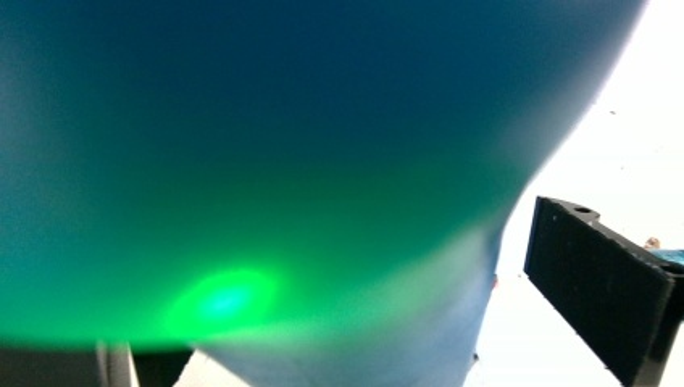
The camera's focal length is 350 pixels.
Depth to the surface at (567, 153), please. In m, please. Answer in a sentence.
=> From where the picture was taken, the surface at (567, 153) is about 0.190 m away.
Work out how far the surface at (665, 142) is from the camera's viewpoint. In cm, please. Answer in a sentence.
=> Seen from the camera, the surface at (665, 142) lies at a depth of 18.4 cm.
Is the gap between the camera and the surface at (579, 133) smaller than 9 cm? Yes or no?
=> No
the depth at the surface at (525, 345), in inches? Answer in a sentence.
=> From where the picture was taken, the surface at (525, 345) is about 5.5 in away.
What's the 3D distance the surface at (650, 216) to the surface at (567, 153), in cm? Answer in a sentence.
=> The distance from the surface at (650, 216) to the surface at (567, 153) is 4.8 cm.
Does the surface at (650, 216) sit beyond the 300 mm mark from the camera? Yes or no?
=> No
